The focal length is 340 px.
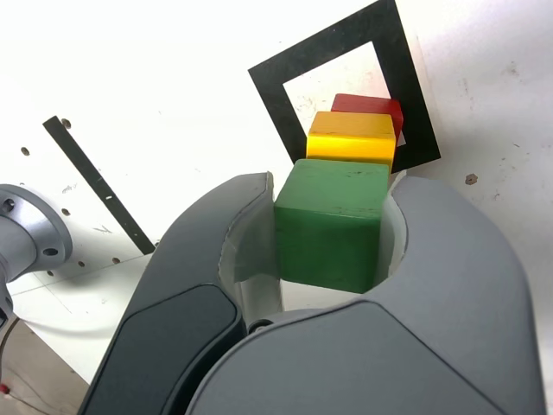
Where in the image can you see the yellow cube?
(352, 137)

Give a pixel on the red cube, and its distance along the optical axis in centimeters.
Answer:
(370,106), 20.3 centimeters

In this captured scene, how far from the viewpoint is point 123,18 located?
23.0cm

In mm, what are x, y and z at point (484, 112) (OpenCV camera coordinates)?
(131, -59, 209)

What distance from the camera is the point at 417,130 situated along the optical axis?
0.733 ft

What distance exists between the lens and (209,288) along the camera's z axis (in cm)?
7.4

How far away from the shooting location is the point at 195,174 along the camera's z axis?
0.281 meters

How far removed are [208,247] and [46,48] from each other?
0.266 meters

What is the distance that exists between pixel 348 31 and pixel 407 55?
1.51 inches

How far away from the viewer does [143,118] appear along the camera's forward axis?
0.871 ft

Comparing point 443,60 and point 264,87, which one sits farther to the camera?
point 264,87

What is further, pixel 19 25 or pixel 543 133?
pixel 19 25

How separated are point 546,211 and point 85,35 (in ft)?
1.146

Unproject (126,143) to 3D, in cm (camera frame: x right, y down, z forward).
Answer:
(-12.3, -5.4, 28.1)

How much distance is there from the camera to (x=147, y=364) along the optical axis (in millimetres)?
61

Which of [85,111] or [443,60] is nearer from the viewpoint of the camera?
[443,60]

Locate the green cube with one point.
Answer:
[329,221]

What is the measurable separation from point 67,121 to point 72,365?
16.21 inches

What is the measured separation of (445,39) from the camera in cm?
19.4

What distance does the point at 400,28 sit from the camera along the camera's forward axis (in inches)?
7.73
